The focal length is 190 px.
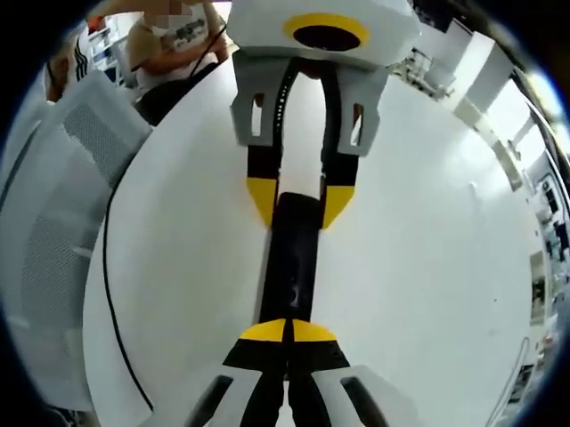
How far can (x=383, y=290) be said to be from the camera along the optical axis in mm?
150

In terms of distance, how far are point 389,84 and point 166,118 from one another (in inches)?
21.47

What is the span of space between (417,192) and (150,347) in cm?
33.9

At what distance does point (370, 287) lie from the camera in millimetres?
150

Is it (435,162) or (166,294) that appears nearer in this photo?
(166,294)

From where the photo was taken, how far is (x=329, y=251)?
15.9 cm

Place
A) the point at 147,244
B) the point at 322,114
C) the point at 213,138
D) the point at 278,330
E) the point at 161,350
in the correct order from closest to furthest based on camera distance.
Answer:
the point at 278,330
the point at 161,350
the point at 147,244
the point at 213,138
the point at 322,114

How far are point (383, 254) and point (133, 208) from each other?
263 mm

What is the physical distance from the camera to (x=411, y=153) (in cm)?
22.7

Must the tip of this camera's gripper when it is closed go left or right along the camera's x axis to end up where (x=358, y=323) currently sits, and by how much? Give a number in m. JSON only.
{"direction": "right", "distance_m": 0.051}

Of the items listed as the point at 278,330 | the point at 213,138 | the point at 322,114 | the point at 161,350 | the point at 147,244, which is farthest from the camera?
the point at 322,114

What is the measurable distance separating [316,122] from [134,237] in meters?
0.258

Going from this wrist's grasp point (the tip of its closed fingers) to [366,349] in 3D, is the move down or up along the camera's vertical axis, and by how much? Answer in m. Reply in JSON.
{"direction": "down", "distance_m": 0.050}

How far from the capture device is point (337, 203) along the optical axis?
13.3 cm

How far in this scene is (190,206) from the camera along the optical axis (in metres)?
0.162

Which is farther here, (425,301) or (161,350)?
(425,301)

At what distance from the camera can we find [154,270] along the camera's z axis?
0.448 feet

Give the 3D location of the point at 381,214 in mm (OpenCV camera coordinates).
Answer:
(100, -15, 178)

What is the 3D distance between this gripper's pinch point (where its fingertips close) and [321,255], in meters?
0.048

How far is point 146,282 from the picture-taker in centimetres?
13.2

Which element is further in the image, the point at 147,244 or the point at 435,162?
the point at 435,162

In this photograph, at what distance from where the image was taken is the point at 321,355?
0.063 meters

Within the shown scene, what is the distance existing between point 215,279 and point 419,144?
358 mm

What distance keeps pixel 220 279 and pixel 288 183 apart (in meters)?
0.108

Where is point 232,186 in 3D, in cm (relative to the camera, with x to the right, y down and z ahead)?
(-5.0, -4.1, 17.3)

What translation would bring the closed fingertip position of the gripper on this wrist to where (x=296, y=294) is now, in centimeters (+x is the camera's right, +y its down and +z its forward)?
(-0.4, -1.0, -0.2)

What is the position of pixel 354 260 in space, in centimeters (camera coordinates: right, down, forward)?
(6.1, 2.8, 15.8)
